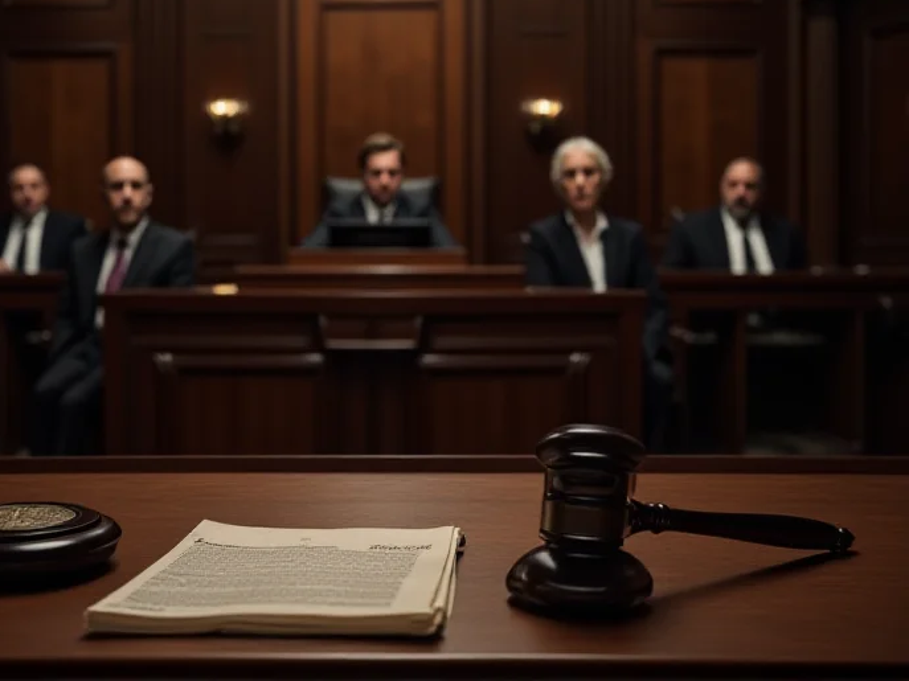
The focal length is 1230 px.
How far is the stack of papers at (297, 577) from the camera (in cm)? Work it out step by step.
Edges: (90, 605), (452, 608)
True size ≈ 30.3 cm
Apparent size = √((452 − 90)² + (608 − 605)²) = 362 px
Depth = focal length × true size ÷ apparent size = 1230 × 30.3 ÷ 362 = 103.0 cm
